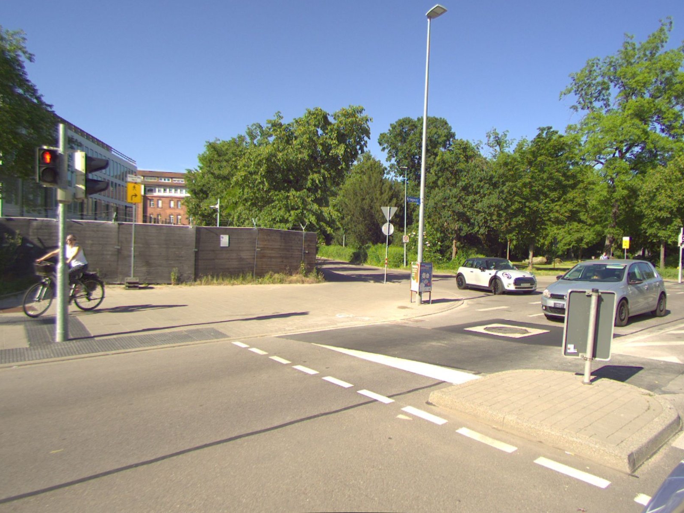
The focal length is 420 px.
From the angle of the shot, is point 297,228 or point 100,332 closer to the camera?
point 100,332

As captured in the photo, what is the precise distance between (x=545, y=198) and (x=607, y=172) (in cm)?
1071

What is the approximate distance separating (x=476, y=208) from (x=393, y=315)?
83.9 ft

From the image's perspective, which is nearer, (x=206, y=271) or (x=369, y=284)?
(x=206, y=271)

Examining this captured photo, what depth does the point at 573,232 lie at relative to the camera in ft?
182

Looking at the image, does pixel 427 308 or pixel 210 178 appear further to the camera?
pixel 210 178

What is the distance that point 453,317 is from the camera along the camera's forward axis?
1042cm

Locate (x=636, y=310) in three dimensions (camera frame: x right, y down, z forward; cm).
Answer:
(676, 120, 956)

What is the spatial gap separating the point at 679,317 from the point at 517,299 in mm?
4932

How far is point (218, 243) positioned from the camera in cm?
1632

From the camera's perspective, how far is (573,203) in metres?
32.4

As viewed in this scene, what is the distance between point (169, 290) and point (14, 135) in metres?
28.6

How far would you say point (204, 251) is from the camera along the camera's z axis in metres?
16.1

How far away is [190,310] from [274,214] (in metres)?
9.74

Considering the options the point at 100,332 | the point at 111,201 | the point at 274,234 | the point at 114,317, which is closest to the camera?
the point at 100,332

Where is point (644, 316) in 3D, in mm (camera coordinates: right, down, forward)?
(7687, 1461, 10589)

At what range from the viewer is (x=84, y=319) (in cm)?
880

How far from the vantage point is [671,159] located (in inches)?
1343

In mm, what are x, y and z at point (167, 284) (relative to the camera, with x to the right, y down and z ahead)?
(-6298, 984, 15583)

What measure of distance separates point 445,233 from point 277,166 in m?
24.6

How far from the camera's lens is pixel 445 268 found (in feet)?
114

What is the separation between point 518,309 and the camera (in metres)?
12.1

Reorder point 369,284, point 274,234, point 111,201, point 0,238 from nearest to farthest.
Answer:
point 0,238, point 274,234, point 369,284, point 111,201
